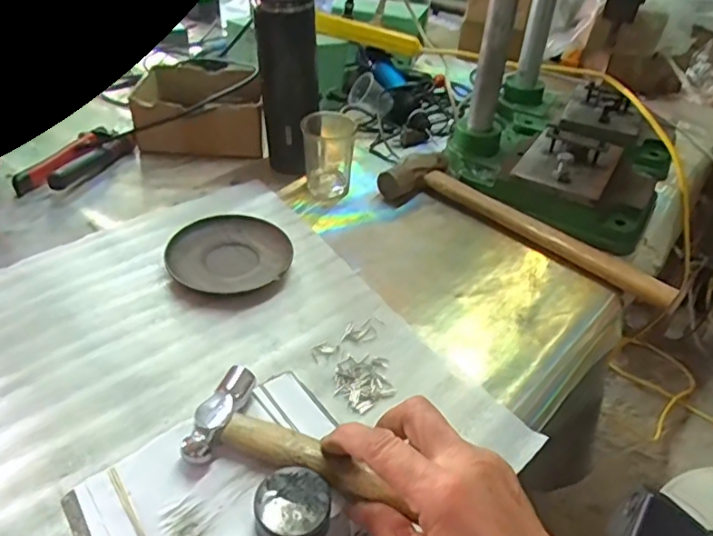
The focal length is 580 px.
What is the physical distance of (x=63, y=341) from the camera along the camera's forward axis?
0.460 meters

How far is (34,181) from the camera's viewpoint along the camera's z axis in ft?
2.052

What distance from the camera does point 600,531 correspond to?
36.77 inches

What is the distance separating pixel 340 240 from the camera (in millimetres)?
587

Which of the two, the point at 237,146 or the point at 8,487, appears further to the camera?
the point at 237,146

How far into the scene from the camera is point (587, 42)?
970 mm

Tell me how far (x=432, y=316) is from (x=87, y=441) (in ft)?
0.954

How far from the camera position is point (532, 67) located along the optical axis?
83.2cm

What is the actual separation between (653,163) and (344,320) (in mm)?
505

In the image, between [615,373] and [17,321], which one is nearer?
[17,321]

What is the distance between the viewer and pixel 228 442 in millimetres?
323

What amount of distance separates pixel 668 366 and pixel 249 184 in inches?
41.42

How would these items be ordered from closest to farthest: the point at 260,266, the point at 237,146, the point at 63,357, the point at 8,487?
the point at 8,487, the point at 63,357, the point at 260,266, the point at 237,146

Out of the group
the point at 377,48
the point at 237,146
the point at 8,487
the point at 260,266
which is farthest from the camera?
the point at 377,48

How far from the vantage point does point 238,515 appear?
0.979ft

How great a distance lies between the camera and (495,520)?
0.257 metres

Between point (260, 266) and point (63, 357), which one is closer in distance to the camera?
point (63, 357)

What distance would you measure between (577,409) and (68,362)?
44.5 centimetres

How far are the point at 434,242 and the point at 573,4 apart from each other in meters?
0.649

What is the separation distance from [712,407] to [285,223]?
41.35 inches

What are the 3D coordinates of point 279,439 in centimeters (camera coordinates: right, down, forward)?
(-4.2, 9.4, 32.0)

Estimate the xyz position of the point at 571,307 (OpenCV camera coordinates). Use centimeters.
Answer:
(20.0, 3.7, 53.8)

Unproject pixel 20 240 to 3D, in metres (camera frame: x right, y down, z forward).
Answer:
(-0.327, -0.027, 0.563)
